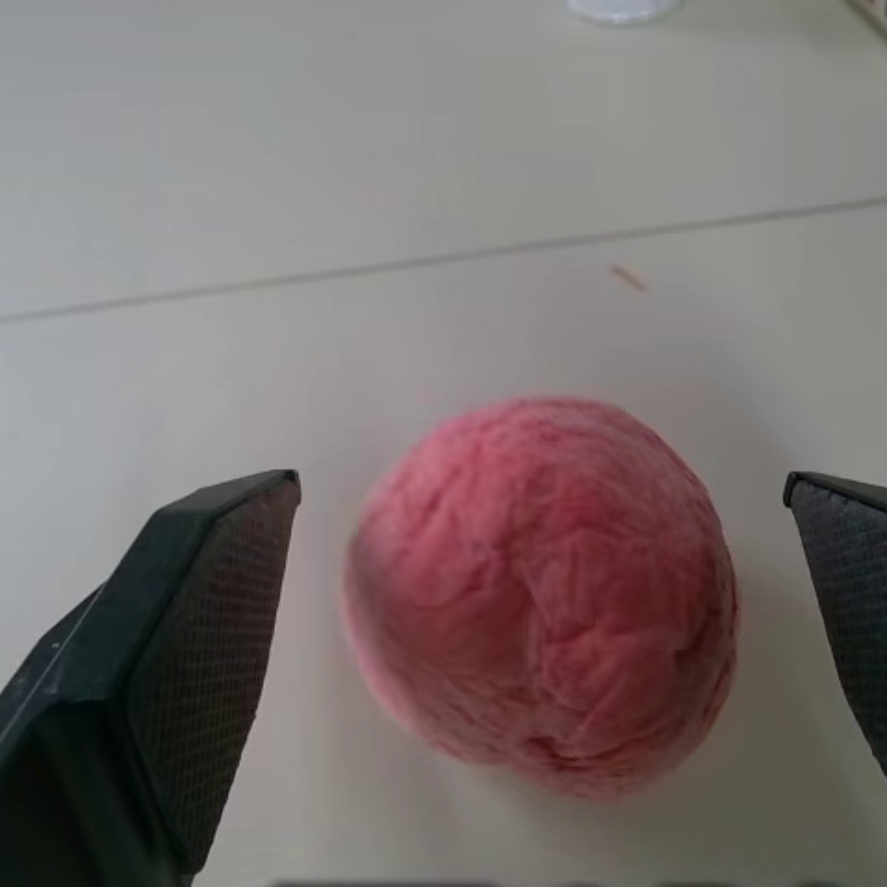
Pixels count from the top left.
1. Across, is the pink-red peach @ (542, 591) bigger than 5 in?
no
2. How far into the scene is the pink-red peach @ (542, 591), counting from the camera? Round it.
About 8 cm from the camera.
